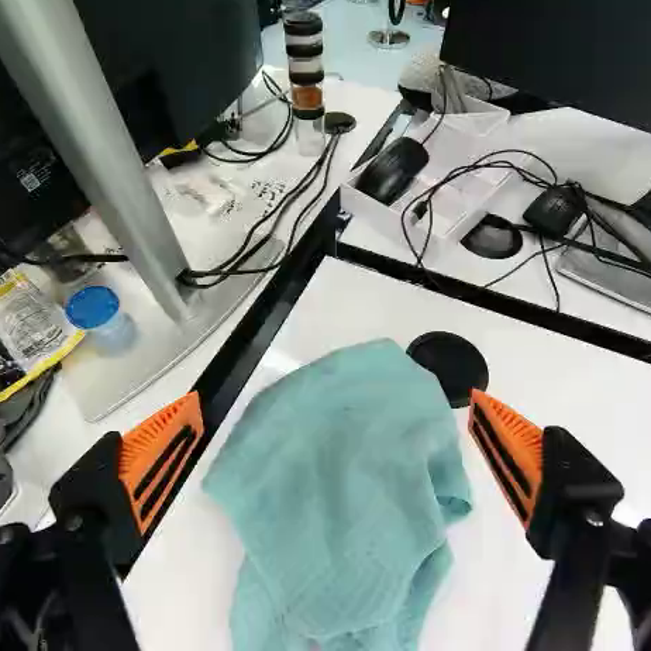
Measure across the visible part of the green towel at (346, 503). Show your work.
Physical size ≈ 19.1 cm
Opposite edges: (235, 525), (466, 481)
Size in the image = √((466 - 235)² + (525 - 481)²) = 235 px
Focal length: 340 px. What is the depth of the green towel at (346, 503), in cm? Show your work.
Distance = focal length × physical size / size in the image = 340 × 19.1 / 235 = 27.6 cm
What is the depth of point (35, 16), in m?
0.149
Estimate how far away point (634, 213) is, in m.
0.455
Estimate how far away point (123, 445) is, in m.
0.126
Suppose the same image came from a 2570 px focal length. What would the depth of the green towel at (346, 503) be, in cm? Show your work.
Distance = focal length × physical size / size in the image = 2570 × 19.1 / 235 = 208.9 cm
